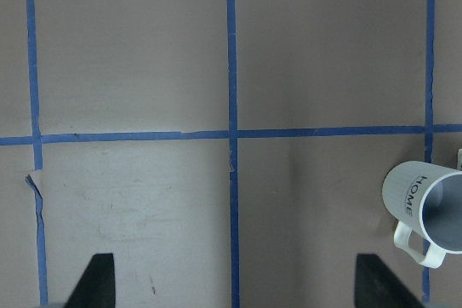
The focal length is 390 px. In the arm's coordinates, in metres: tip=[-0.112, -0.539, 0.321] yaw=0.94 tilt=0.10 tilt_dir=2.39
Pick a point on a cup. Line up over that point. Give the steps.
Cup: pixel (436, 213)
Where the gripper would land: (210, 165)
Gap right in the picture ≈ 0.269 m
Gap up in the picture ≈ -0.063 m
Picture right, in the arm's axes = (cos(yaw), sin(yaw)) = (cos(0.94), sin(0.94)) = (0.590, 0.808)
Picture up, in the arm's axes = (-sin(yaw), cos(yaw)) = (-0.808, 0.590)
Move = gap right · picture right + gap up · picture up = 0.269 · (0.590, 0.808) + (-0.063) · (-0.808, 0.590) = (0.210, 0.180) m
Goal = tip + move = (-0.112, -0.539) + (0.210, 0.180) = (0.098, -0.359) m
Length of the move = √(0.210² + 0.180²) = 0.277 m
Lined up before the move (within 0.02 m)? 0.277 ≥ 0.02, so no
